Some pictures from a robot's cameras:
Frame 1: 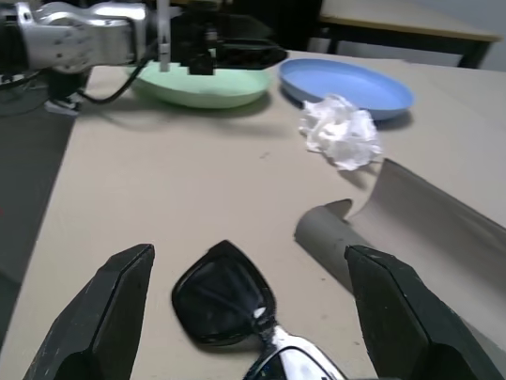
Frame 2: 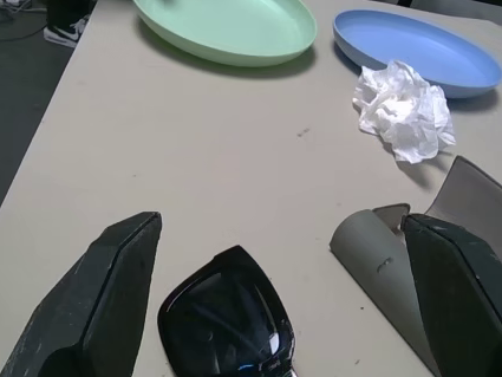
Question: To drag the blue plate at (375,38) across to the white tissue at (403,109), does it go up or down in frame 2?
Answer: down

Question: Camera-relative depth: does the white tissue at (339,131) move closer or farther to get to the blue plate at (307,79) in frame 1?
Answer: farther

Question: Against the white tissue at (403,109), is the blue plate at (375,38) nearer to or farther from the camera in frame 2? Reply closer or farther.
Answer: farther

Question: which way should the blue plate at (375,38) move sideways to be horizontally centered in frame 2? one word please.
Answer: left

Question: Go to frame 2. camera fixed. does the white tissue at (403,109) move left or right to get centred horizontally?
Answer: left

